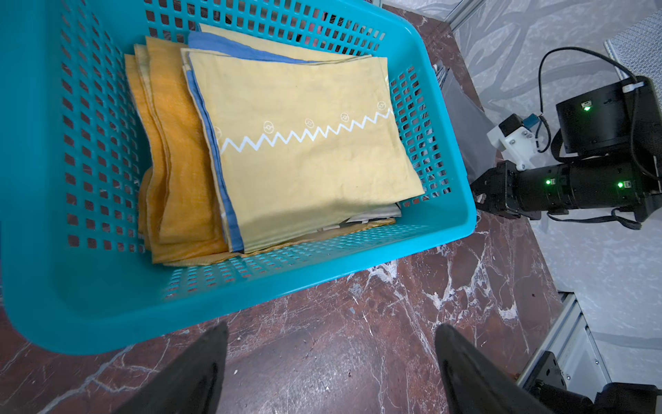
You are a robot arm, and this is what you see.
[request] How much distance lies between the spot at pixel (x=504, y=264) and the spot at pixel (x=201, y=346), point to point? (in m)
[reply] around 0.554 m
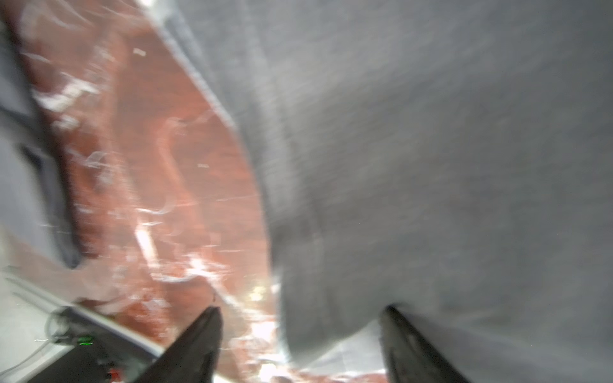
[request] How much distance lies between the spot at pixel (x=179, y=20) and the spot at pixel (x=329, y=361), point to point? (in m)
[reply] around 0.197 m
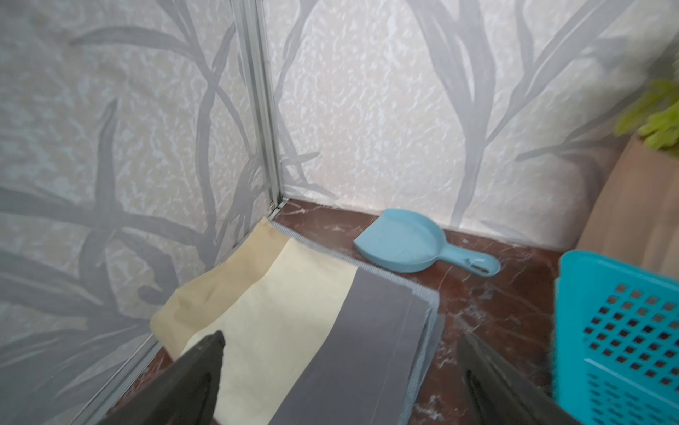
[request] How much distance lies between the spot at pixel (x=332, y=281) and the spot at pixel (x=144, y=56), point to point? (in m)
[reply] around 0.323 m
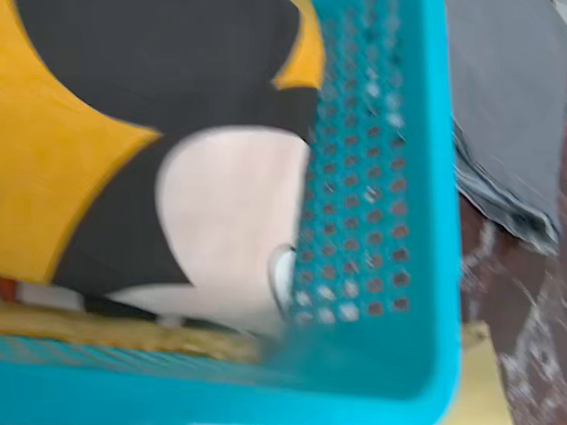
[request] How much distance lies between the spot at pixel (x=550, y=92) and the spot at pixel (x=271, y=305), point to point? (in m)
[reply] around 0.422 m
